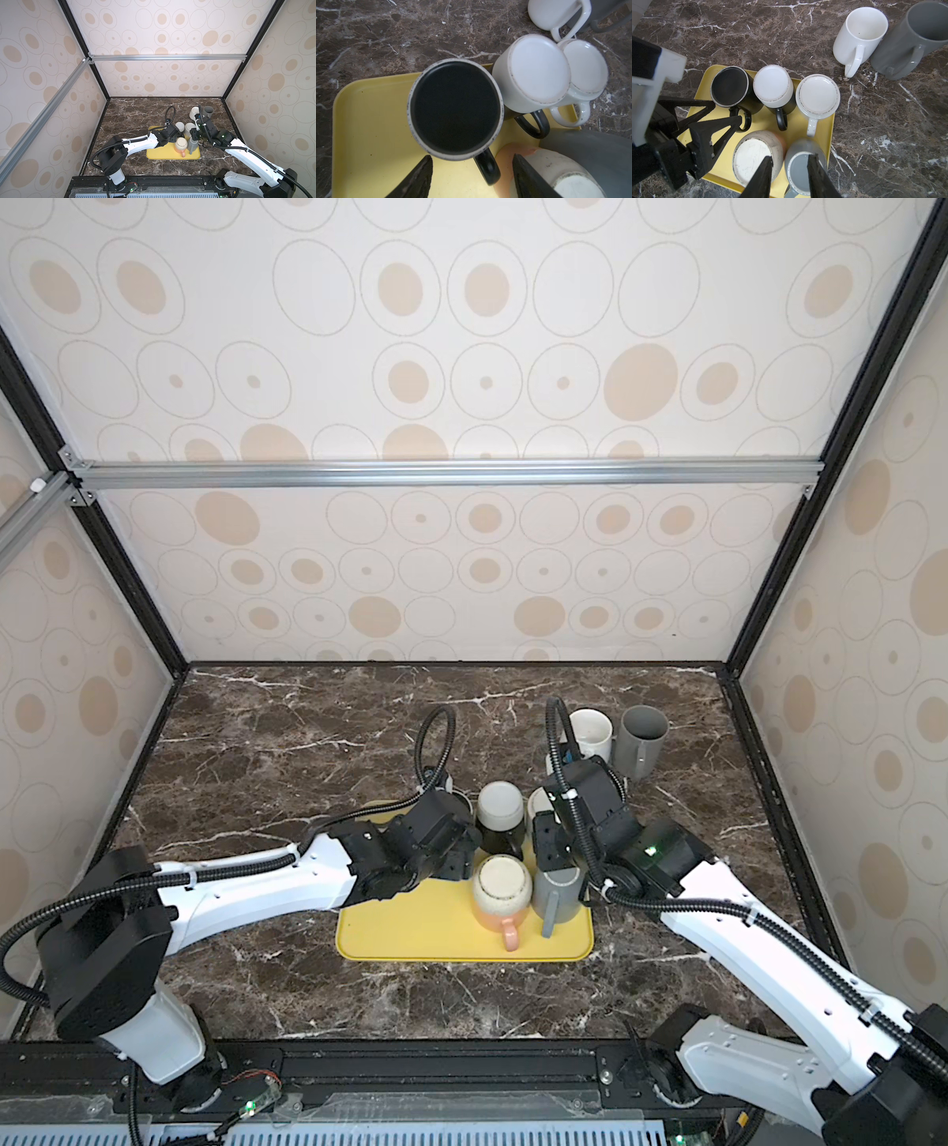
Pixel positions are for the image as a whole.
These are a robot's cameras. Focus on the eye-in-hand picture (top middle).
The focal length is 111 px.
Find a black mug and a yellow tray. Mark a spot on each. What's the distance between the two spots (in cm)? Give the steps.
Black mug: pixel (455, 109), depth: about 9.2 cm
Yellow tray: pixel (367, 120), depth: about 16.2 cm
Gap across the image: about 14.2 cm
Depth gap = 16.2 - 9.2 = 7.0 cm
Straight-line distance = sqrt(gap across the image^2 + depth gap^2) = sqrt(14.2^2 + 7.0^2) = 15.8 cm
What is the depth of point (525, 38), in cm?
10.7
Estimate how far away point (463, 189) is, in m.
0.165
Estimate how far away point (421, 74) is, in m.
0.091
